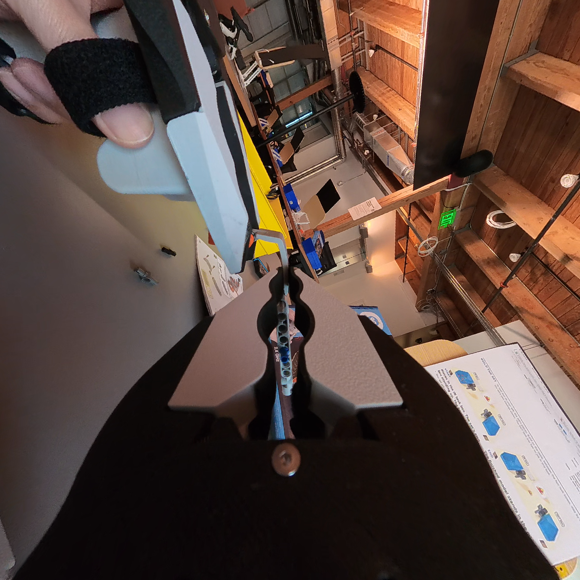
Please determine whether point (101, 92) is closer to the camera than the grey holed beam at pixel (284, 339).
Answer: Yes.
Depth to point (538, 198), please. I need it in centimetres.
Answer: Close to 291.4 centimetres.
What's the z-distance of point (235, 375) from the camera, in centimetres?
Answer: It's roughly 7.2 centimetres from the lens.
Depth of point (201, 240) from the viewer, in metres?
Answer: Its depth is about 0.344 metres.
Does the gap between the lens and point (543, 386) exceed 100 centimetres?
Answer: No.
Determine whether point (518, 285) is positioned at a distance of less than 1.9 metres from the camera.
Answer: No.
